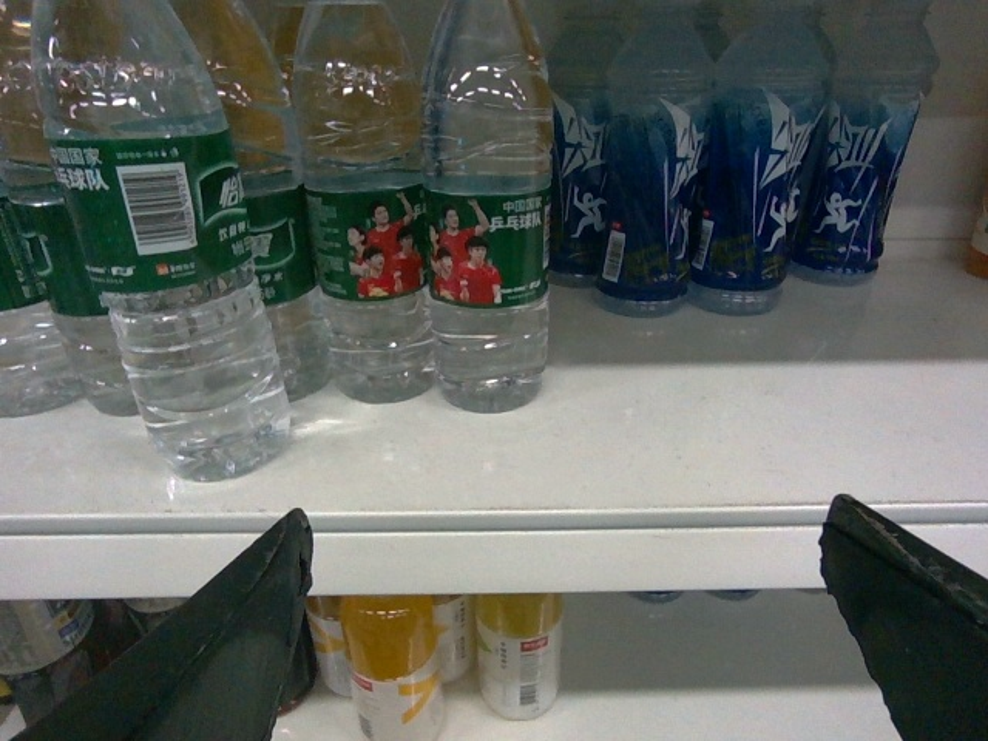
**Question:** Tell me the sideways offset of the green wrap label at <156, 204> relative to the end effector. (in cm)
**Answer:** 13 cm left

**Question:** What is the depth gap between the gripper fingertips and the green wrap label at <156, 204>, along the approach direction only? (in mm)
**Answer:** 142 mm

